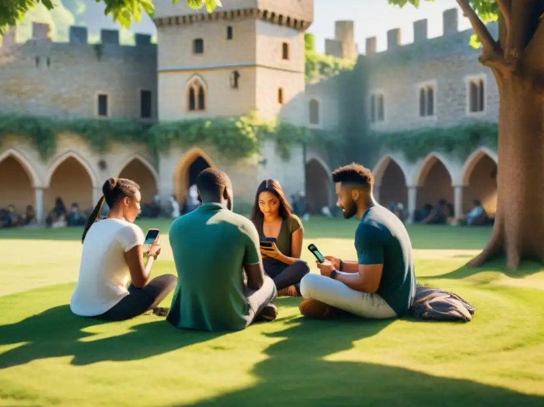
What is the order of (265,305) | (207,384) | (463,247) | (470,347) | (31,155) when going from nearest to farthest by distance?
(207,384), (470,347), (265,305), (463,247), (31,155)

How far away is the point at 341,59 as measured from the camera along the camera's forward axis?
3286cm

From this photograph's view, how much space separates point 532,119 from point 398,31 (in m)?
21.3

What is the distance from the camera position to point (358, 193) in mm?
5907

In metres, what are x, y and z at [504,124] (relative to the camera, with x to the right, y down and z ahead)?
(3.58, -1.22, 10.47)

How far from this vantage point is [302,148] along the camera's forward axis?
97.9 feet

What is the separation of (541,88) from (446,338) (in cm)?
612

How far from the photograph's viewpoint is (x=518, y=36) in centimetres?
1014

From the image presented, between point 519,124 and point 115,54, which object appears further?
point 115,54

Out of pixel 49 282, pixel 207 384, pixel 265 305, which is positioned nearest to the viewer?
pixel 207 384

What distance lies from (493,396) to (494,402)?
4.1 inches

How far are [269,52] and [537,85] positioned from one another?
1921 cm

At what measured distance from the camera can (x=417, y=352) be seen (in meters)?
4.95

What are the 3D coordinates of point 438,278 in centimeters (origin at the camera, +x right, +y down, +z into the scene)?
(235, 106, 961)

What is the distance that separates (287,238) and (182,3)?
892 inches

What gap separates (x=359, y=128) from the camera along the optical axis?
32.5 m

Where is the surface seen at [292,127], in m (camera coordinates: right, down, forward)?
(0.87, -3.21, 28.82)

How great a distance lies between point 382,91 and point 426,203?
555cm

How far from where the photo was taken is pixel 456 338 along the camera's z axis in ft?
17.8

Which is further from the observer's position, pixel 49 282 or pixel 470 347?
pixel 49 282

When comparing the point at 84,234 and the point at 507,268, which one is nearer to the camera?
the point at 84,234

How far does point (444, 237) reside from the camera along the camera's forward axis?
1832 centimetres

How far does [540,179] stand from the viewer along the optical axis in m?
10.3
